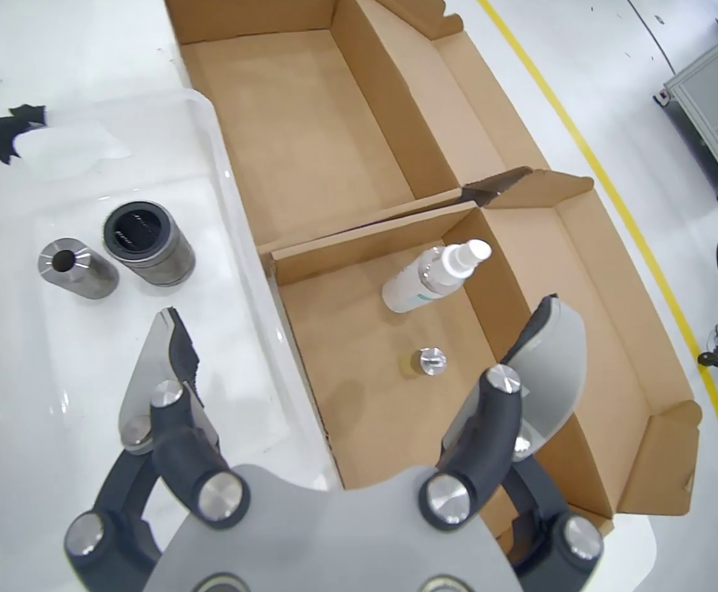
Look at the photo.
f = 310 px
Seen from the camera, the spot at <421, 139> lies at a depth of 32.5 centimetres.
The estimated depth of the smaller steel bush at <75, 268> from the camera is 21.4 centimetres.
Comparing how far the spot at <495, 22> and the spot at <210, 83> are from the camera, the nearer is the spot at <210, 83>.
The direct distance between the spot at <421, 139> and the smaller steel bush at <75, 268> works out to 33.8 centimetres.
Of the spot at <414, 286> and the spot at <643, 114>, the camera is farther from the spot at <643, 114>.
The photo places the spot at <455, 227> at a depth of 33.6 centimetres.
